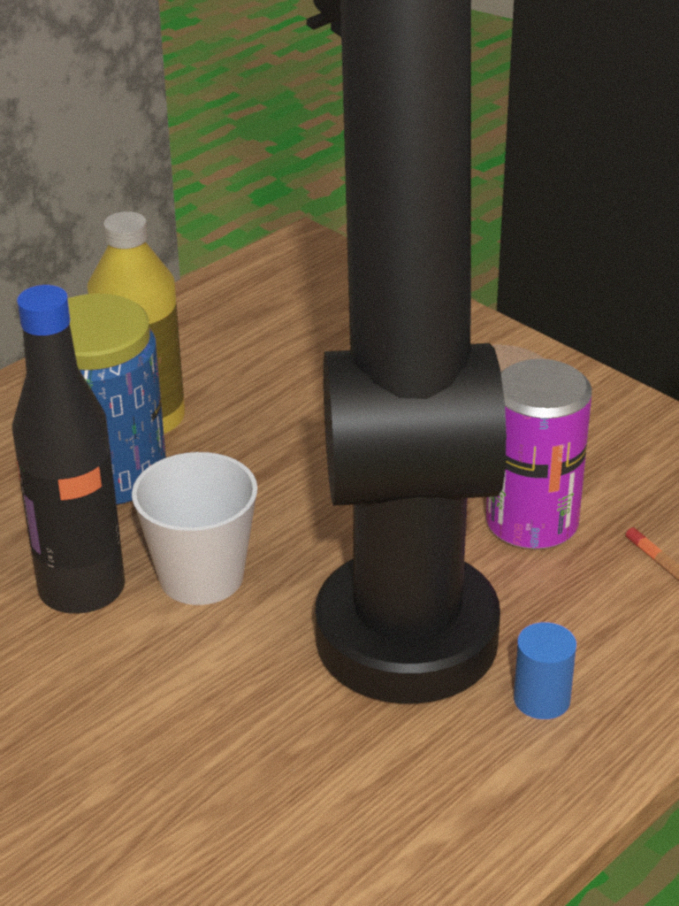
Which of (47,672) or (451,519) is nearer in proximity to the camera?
(451,519)

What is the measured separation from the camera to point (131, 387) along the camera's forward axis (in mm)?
1172

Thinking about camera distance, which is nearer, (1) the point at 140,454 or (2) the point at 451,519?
(2) the point at 451,519

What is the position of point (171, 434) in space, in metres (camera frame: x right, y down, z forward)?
(-0.129, -0.014, 1.299)

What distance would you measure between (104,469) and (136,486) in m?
0.043

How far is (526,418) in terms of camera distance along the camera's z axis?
1.118 m

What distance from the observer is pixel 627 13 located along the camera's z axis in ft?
5.173

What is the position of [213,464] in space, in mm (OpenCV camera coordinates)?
(-86, 8, 1155)

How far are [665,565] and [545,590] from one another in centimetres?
8.5

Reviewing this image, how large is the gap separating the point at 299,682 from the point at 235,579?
3.79 inches

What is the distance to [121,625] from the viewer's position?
3.712 ft

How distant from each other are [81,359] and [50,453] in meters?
0.112

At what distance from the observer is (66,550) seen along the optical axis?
1106 mm

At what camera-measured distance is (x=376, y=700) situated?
107.4 centimetres

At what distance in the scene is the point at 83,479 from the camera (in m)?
1.076

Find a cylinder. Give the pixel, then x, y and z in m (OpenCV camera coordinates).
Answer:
[545, 670], at (0.125, 0.132, 1.034)

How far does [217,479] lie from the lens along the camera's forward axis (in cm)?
116.0

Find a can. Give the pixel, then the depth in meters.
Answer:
(542,454), 1.132 meters
